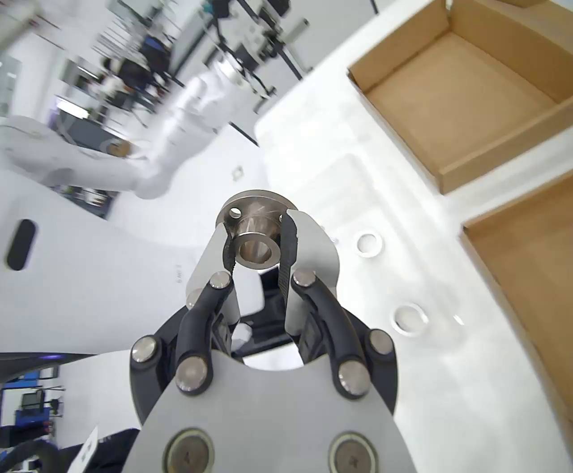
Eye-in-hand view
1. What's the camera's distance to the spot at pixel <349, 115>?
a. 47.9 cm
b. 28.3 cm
a.
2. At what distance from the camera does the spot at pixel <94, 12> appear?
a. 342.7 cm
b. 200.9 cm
a.
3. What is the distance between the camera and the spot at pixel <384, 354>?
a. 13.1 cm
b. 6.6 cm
b.
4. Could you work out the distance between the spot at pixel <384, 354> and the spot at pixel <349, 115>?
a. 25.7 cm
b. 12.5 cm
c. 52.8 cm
c.
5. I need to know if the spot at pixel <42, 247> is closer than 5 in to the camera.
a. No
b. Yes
a.
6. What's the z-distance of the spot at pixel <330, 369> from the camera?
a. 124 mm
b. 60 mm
b.
